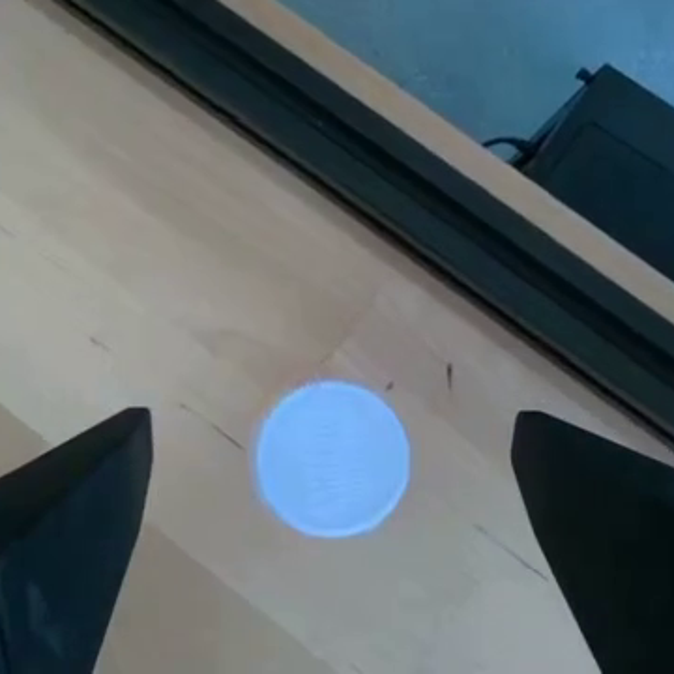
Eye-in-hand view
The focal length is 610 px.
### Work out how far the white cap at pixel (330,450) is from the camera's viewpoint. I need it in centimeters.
Approximately 10.3 cm

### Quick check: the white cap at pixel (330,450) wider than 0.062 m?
No

